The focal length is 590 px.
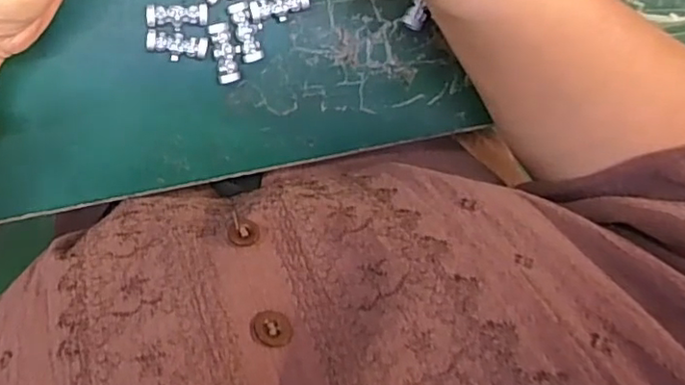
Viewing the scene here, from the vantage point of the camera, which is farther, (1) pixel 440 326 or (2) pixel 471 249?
(2) pixel 471 249

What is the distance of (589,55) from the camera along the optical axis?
0.265 metres

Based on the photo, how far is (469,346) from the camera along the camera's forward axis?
204 millimetres

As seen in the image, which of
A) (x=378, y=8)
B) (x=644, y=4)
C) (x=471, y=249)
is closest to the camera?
(x=471, y=249)

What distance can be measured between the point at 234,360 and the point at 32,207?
147 millimetres

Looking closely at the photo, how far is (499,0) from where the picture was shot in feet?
0.793

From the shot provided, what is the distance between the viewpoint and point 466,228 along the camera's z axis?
23.9 cm

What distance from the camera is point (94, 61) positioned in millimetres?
270

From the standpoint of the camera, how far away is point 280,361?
0.208 meters

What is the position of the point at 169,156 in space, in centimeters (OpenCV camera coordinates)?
(-8.9, -1.8, 29.2)

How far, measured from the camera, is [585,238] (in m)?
0.252

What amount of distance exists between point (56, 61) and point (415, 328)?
0.664 feet

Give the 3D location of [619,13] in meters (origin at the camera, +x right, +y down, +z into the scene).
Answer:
(0.114, -0.078, 0.273)

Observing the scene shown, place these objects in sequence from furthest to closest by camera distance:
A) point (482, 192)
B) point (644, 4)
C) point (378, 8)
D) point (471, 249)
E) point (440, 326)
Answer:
point (644, 4), point (378, 8), point (482, 192), point (471, 249), point (440, 326)

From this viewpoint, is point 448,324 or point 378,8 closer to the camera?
point 448,324

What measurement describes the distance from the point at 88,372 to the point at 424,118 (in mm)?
212

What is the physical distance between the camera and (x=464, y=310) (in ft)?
0.689

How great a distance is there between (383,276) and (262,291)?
4.3 centimetres

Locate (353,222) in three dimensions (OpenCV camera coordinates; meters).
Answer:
(0.002, 0.011, 0.236)

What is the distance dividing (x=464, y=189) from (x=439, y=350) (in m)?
0.080

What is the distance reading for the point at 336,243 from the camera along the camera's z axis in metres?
0.232

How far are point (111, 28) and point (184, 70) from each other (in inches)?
1.65

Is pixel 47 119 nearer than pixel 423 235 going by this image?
No
